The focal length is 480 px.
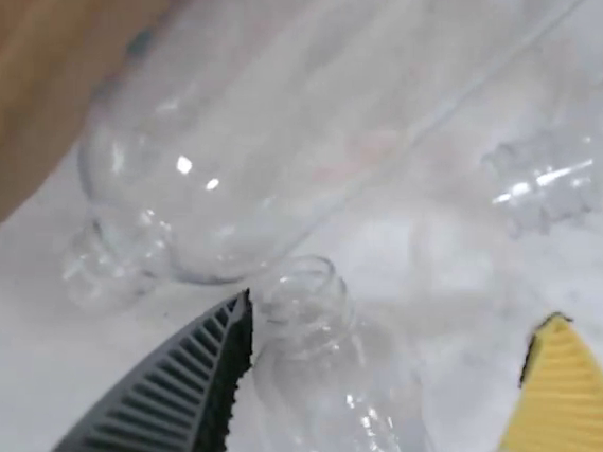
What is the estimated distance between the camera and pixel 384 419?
0.148 m

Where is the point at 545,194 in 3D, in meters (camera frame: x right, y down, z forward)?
(0.059, -0.008, 0.118)

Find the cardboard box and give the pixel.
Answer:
(12,106)

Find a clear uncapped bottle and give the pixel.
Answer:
[335, 381]

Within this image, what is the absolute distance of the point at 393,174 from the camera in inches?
4.54

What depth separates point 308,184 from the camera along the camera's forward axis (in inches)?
4.52

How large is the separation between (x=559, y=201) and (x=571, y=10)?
0.142 feet

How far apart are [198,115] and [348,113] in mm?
34

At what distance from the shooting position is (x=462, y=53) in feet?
0.339

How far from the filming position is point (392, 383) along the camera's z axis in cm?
14.2

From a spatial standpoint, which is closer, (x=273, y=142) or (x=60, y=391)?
(x=273, y=142)

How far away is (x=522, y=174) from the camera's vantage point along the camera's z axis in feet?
0.381

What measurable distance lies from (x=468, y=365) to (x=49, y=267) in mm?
120

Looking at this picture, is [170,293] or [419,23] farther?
[170,293]

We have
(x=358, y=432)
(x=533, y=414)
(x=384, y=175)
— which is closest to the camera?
(x=533, y=414)

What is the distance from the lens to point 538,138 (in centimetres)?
11.3

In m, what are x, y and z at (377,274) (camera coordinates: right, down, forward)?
(0.020, 0.013, 0.127)

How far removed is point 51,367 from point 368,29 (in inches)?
4.94

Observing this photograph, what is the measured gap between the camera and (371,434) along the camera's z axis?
0.150m
